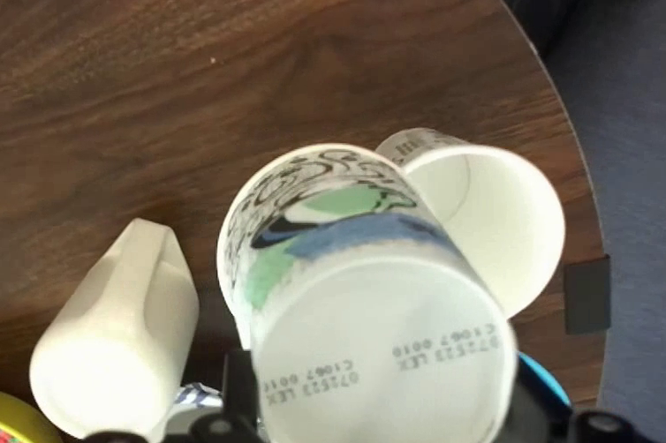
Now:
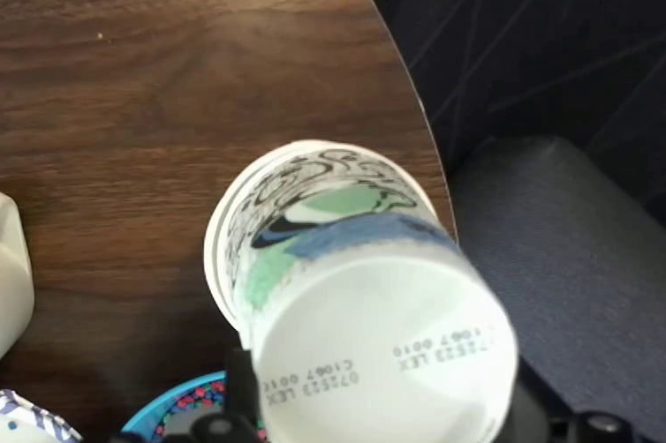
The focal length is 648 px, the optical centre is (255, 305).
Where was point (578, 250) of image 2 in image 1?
out of view
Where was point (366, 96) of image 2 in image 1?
[474, 53]
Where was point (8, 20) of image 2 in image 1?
[131, 67]
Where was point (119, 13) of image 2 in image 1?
[226, 35]
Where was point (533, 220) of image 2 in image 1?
[662, 71]
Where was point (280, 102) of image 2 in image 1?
[389, 80]
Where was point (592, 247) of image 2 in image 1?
out of view
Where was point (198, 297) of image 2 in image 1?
hidden
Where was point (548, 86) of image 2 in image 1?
out of view
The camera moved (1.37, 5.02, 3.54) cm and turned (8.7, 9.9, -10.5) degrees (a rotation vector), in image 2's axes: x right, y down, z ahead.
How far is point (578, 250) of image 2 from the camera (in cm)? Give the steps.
Same point in image 1: out of view, so can't triangulate
Depth: about 109.4 cm
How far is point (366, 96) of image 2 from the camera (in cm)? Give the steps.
Same point in image 1: (474, 53)
Lens distortion: small
Without the rotation = (474, 53) rotated by (-8.7, -9.9, 10.5) degrees = (379, 199)
Parallax in y = 199 - 96 = 103 px
Pixels from centre = 199 - 305 = -106 px
Depth = (focal length * move down - pixels from centre * move ahead) / parallax = (648 * 5.02 - (-106) * 3.54) / 103 = (3252.96 - (-375.24)) / 103 = 3628.2 / 103 = 35.2 cm
